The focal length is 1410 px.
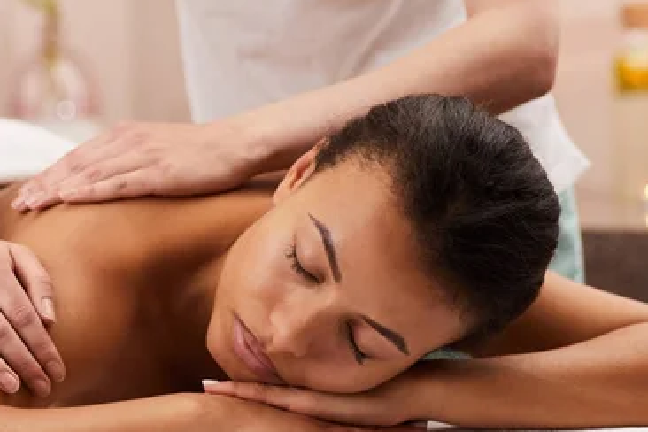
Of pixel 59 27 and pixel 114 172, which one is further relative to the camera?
pixel 59 27

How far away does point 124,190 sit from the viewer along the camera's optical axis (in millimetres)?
1565

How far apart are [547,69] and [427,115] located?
31 centimetres

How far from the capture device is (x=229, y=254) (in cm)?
151

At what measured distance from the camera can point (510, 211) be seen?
4.57 ft

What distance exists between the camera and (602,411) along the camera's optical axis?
5.05 ft

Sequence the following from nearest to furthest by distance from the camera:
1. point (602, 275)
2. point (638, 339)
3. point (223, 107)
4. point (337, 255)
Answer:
point (337, 255), point (638, 339), point (223, 107), point (602, 275)

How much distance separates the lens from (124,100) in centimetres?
415

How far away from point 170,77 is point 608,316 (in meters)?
2.58

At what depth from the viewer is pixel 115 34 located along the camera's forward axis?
412cm

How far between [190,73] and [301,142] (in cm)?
61

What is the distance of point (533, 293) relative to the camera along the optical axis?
148 centimetres

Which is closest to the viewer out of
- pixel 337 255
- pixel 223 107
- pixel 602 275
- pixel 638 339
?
pixel 337 255

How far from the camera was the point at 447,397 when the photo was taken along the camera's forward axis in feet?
4.82

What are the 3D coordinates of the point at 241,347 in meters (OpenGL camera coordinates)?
(-0.08, -0.13, -1.40)

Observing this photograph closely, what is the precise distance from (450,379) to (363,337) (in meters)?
0.16

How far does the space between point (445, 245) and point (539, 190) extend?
0.13 meters

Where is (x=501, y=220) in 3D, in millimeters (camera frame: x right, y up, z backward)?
(175, -4, -1387)

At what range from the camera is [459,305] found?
4.60 feet

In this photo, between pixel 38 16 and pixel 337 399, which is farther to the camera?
pixel 38 16

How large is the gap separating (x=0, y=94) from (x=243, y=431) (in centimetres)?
264

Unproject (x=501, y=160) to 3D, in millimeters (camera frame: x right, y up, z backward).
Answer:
(178, 56, -1411)

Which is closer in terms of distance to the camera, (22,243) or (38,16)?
(22,243)
